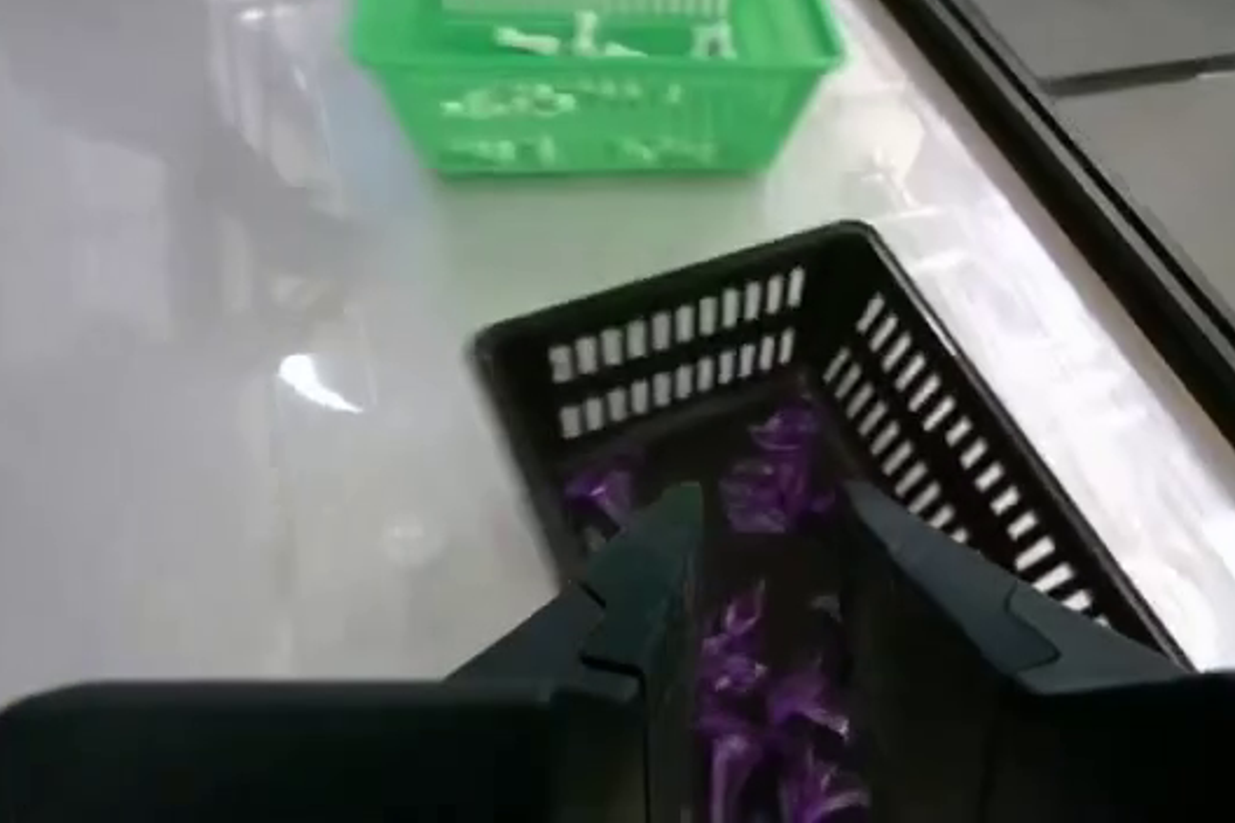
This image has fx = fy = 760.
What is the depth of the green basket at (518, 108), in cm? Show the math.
Physical span ≈ 13.6 cm
Edge pixels: (380, 78), (819, 78)
Span in pixels = 819 - 380 = 439 px
Depth = focal length × physical span / span in pixels = 760 × 13.6 / 439 = 23.5 cm
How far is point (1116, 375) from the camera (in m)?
0.264
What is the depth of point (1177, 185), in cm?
160.5
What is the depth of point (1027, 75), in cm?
32.5
